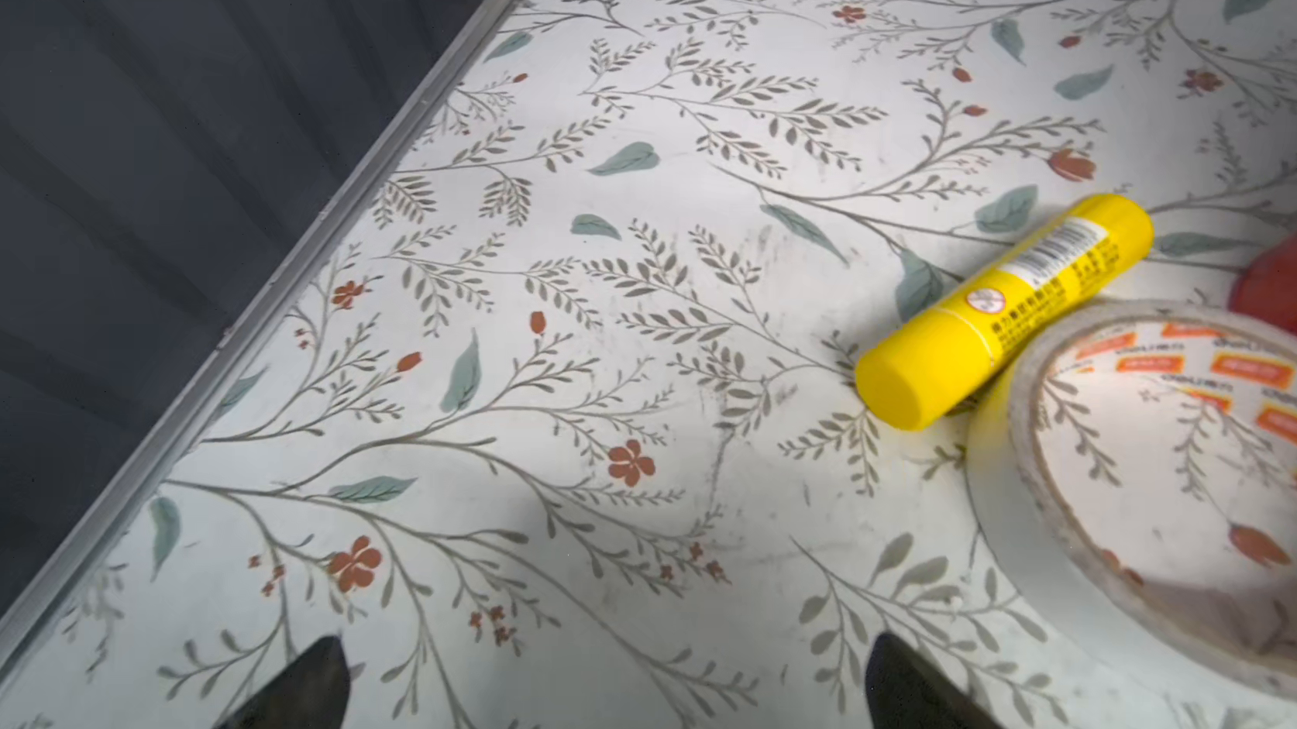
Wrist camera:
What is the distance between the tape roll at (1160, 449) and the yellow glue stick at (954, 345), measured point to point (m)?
They're about 0.067 m apart.
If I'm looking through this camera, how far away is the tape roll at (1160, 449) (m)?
The depth is 0.149 m.
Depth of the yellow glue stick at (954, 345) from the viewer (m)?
It's roughly 0.146 m from the lens.
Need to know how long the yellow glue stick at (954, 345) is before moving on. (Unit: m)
close to 0.100 m
